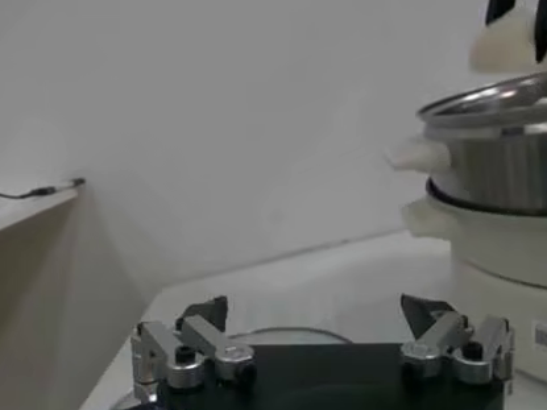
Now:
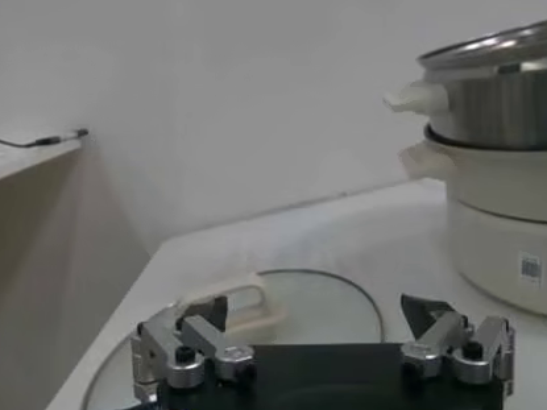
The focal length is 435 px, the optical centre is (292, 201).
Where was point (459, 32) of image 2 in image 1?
[457, 79]
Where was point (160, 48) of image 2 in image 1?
[158, 98]
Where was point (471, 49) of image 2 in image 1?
[471, 101]
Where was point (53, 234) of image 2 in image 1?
[46, 284]
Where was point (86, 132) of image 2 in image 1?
[83, 181]
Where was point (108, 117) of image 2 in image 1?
[105, 167]
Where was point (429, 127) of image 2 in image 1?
[431, 182]
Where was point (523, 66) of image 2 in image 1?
[528, 128]
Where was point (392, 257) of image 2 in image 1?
[396, 314]
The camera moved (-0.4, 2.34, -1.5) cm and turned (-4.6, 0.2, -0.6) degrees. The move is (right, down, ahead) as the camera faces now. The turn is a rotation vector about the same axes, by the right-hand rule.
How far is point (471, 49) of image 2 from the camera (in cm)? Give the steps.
Match in image 1: (471, 101)
Lens distortion: small
Without the rotation = (471, 101) rotated by (4.6, -0.2, 0.6) degrees = (474, 66)
Disparity in y = 66 − 49 = 17 px
Pixels from centre = 66 − 201 = -135 px
Depth = (focal length × move down − pixels from centre × move ahead) / disparity = (435 × 2.34 − (-135) × (-1.5)) / 17 = (1017.9 − 202.5) / 17 = 815.4 / 17 = 48.0 cm
